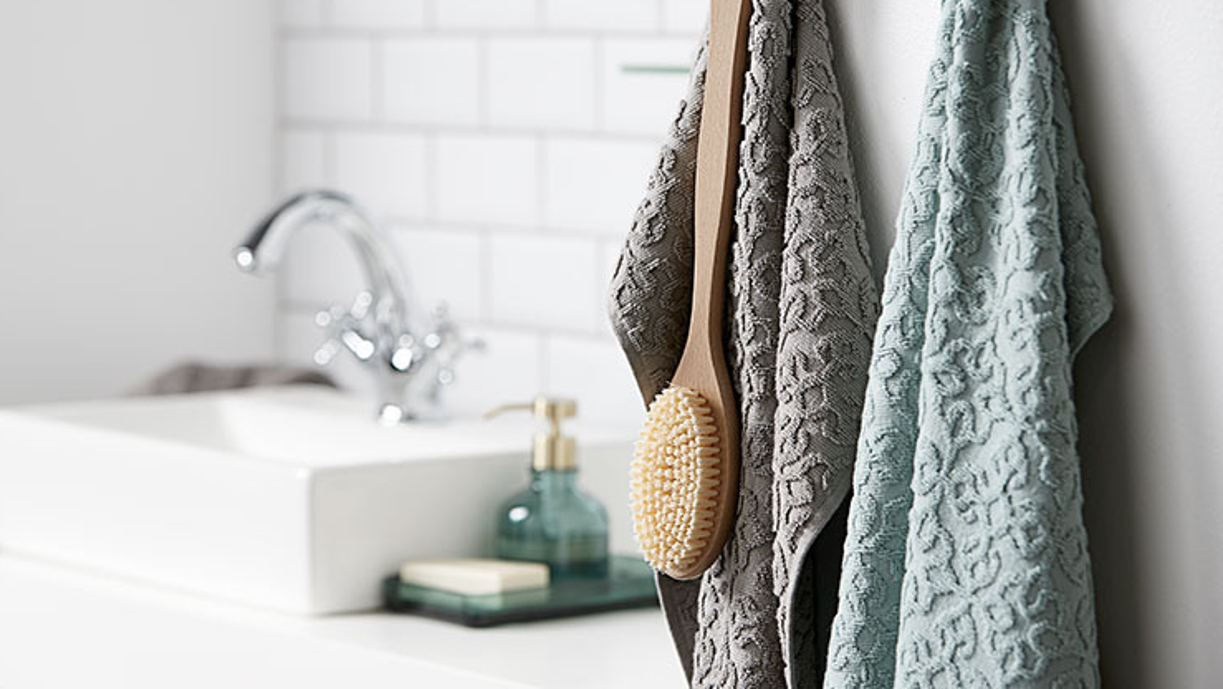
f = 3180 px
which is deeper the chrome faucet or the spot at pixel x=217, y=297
the spot at pixel x=217, y=297

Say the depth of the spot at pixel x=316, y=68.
approximately 3.66 m

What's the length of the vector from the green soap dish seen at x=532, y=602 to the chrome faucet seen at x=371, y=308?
approximately 0.56 m

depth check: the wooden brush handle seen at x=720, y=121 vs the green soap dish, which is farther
the green soap dish

